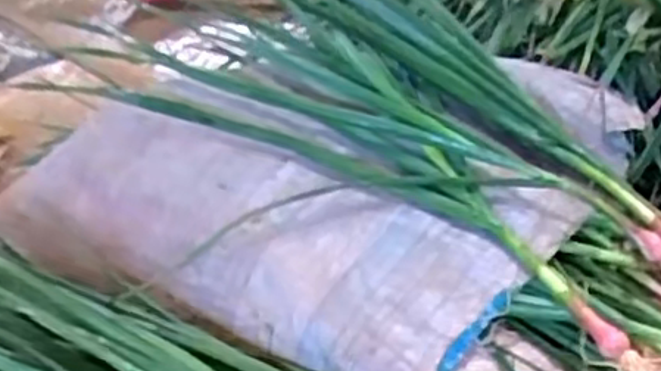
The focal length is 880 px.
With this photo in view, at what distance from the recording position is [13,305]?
56.2cm

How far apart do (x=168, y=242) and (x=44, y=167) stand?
6.31 inches

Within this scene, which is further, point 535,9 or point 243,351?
point 535,9

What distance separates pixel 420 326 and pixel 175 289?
0.594 feet

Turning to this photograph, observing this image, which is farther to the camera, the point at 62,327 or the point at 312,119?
the point at 312,119

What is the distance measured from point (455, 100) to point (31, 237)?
33.8cm

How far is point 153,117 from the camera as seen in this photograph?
2.210ft

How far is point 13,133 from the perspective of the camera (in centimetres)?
89.7

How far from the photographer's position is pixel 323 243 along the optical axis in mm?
584

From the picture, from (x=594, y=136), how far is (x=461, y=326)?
24.1cm

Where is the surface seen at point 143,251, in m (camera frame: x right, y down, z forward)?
(-0.128, 0.046, 0.651)

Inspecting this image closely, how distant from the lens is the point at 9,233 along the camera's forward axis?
73.0 centimetres

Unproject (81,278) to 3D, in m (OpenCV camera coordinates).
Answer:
(-0.176, 0.068, 0.678)

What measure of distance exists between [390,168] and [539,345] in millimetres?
161

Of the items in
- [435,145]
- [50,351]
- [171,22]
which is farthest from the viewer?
[171,22]

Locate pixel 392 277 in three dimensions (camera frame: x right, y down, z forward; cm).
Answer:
(4.0, 5.9, 56.4)

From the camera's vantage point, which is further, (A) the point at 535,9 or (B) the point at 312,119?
(A) the point at 535,9

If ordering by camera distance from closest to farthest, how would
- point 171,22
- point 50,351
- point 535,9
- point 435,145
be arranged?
point 50,351 < point 435,145 < point 535,9 < point 171,22

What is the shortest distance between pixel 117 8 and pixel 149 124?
0.762 meters

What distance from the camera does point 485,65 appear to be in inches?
26.09

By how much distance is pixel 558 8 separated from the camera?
29.89 inches

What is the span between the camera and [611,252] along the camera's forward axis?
58.2 centimetres

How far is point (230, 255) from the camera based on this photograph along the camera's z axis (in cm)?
60.2
